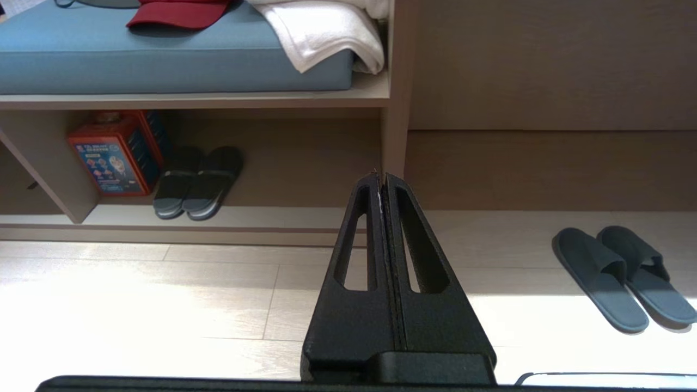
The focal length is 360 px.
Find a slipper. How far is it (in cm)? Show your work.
Position in the image: (596, 267)
Opposite edges: (586, 293), (625, 261)
Size in the image = √((625 − 586)² + (293 − 261)²) = 50 px
Physical size ≈ 11.0 cm
Depth = focal length × physical size / size in the image = 360 × 11.0 / 50 = 79.2 cm
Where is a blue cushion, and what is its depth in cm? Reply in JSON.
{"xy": [71, 50], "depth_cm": 62.3}
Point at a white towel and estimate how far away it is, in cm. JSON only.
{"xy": [323, 28], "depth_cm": 59.4}
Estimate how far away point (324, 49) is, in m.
0.59
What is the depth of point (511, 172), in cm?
110.2
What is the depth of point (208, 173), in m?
0.98
